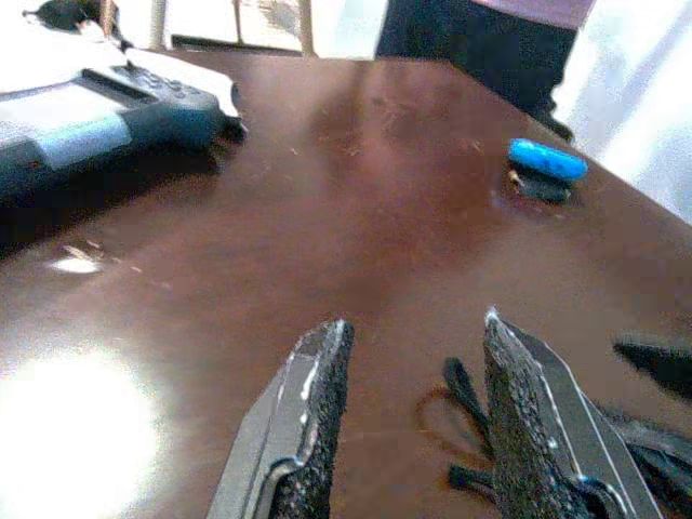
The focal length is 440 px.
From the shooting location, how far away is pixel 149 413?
16.0 cm

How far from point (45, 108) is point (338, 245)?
0.564 ft

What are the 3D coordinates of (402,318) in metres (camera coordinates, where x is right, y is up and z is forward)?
(0.026, -0.032, 0.227)

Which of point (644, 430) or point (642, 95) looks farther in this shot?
point (642, 95)

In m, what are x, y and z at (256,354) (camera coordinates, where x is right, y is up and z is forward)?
(-0.041, -0.042, 0.190)

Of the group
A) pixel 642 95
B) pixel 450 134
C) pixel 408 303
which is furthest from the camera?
pixel 642 95

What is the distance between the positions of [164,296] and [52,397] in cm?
6.0

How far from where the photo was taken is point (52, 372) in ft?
0.53

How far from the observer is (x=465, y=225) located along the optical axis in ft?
1.01

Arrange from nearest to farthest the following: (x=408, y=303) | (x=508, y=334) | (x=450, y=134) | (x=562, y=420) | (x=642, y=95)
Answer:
1. (x=562, y=420)
2. (x=508, y=334)
3. (x=408, y=303)
4. (x=450, y=134)
5. (x=642, y=95)

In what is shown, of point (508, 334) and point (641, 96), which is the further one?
point (641, 96)

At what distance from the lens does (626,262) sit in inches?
12.95

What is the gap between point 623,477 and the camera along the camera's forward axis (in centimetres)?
6.0

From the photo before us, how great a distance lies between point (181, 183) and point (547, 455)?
0.25 m

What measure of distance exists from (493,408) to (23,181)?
0.22 m

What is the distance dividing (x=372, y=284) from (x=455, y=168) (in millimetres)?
176

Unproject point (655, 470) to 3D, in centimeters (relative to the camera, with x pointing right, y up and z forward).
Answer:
(12.6, -8.9, 18.2)

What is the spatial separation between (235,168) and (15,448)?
19.2cm

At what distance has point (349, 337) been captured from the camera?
0.342 feet

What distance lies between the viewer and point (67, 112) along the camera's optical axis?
231mm

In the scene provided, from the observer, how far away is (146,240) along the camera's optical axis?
8.79 inches

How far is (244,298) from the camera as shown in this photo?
211 millimetres

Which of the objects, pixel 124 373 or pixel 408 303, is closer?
pixel 124 373
